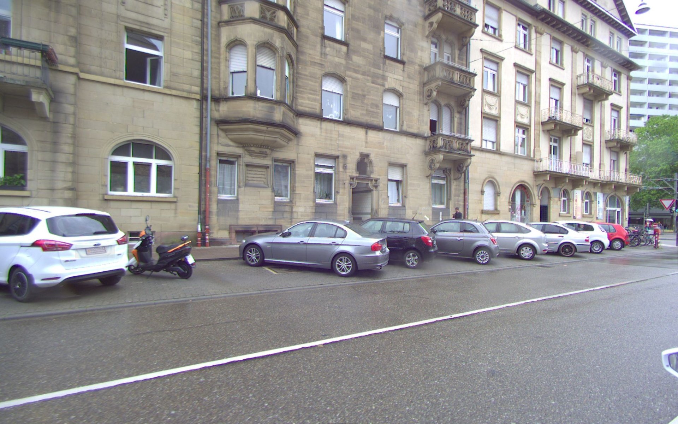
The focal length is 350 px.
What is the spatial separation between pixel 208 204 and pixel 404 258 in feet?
25.0

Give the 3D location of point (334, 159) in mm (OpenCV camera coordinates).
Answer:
(-344, -2460, 16308)

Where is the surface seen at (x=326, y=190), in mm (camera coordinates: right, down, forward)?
(-703, -1085, 16637)

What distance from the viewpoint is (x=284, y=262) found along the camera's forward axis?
10.4 metres

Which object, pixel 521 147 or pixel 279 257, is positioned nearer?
pixel 279 257

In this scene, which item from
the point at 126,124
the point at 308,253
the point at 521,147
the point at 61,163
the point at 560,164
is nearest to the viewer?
the point at 308,253

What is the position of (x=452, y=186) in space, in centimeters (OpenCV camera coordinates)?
(653, -159, 2045)

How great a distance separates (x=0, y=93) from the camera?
32.2ft

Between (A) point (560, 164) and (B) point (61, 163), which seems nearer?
(B) point (61, 163)

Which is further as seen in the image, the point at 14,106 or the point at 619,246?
the point at 619,246

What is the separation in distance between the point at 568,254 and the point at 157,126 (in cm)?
1751

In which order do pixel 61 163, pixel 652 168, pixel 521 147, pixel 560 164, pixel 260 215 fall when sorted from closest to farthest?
pixel 61 163, pixel 260 215, pixel 521 147, pixel 560 164, pixel 652 168

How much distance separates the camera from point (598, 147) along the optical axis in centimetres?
3032

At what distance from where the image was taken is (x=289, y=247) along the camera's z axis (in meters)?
9.57

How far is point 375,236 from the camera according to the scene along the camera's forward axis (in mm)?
9231

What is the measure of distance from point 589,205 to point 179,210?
31713 millimetres

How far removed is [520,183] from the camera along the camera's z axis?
24.5 meters

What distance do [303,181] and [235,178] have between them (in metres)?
2.93

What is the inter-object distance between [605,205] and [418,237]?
29933mm

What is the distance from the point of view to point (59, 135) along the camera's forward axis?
1053 centimetres

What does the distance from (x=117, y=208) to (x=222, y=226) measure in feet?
11.4

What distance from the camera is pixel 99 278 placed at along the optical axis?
6.71 metres

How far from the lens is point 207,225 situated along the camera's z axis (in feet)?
43.4
